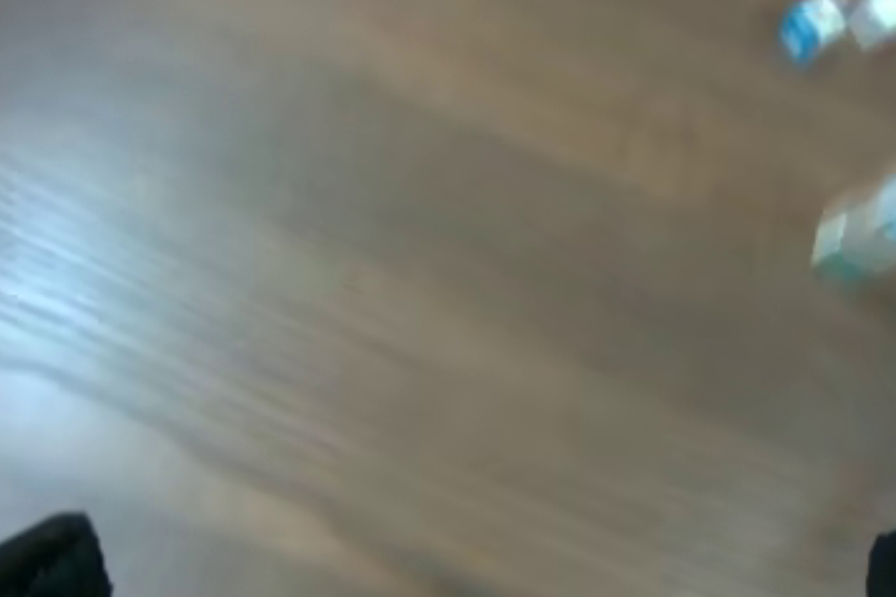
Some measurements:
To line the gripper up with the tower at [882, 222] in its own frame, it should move 22.1 centimeters to the right and 11.5 centimeters down.
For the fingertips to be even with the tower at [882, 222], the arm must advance 37.0 centimeters.
